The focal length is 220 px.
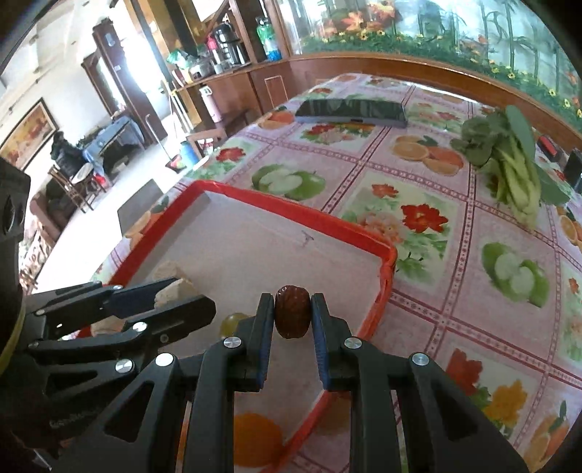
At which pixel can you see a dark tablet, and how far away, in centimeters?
[351,111], 27.6 centimeters

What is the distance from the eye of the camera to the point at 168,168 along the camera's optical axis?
1930 millimetres

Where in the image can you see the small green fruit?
[232,323]

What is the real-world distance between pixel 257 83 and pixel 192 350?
138.1 cm

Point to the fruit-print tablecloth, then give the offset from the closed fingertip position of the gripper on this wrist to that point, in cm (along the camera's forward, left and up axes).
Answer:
[418, 218], offset (3.5, -10.7, 5.7)

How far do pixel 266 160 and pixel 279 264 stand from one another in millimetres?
149

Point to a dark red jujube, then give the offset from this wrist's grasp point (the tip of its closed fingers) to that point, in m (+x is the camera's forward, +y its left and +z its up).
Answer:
(291,316), offset (-0.018, 0.000, -0.002)

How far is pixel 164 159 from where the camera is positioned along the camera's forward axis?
2.269 m

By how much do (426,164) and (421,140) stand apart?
0.177 feet

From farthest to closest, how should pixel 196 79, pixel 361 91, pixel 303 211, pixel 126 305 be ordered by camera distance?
1. pixel 196 79
2. pixel 361 91
3. pixel 303 211
4. pixel 126 305

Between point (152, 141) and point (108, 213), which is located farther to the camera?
point (152, 141)

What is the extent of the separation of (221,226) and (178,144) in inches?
113.94

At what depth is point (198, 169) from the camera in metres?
0.274

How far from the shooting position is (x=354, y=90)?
1.139ft

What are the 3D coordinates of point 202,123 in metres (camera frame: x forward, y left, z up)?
(1.297, 0.592, 0.814)

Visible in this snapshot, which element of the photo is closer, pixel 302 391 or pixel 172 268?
pixel 302 391

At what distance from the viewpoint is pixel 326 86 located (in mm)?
381

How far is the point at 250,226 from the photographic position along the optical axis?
0.637 ft

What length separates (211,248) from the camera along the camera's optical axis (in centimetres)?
19.1

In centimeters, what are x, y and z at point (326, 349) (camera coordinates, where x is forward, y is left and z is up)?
(7.5, -1.4, -4.0)

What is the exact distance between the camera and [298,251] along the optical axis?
0.170 metres
